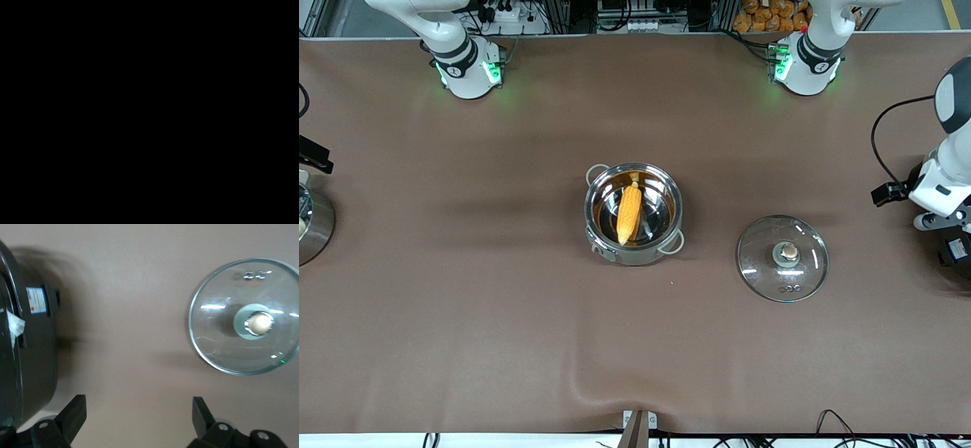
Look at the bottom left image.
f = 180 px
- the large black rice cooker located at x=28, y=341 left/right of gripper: left
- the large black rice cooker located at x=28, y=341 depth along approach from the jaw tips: 143 millimeters
